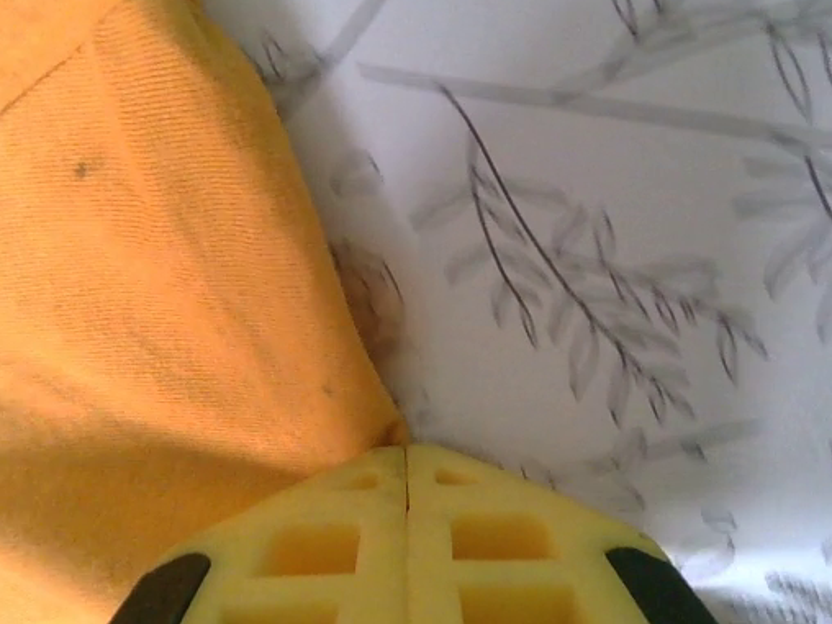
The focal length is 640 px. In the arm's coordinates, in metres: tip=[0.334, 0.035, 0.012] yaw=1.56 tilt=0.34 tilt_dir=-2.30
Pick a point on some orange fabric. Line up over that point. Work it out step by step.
Orange fabric: pixel (115, 348)
Where the gripper would land: (407, 473)
Offset right in the image ≈ -0.044 m
Offset up in the image ≈ 0.018 m
Image right, in the arm's axes = (cos(yaw), sin(yaw)) = (cos(1.56), sin(1.56)) = (0.011, 1.000)
Image up, in the arm's axes = (-sin(yaw), cos(yaw)) = (-1.000, 0.011)
Move = offset right × image right + offset up × image up = -0.044 × (0.011, 1.000) + 0.018 × (-1.000, 0.011) = (-0.018, -0.044) m
Target = tip + move = (0.334, 0.035) + (-0.018, -0.044) = (0.316, -0.009) m
Distance to move = √((-0.018)² + (-0.044)²) = 0.048 m
Lined up before moving (within 0.02 m)? 0.048 ≥ 0.02, so no
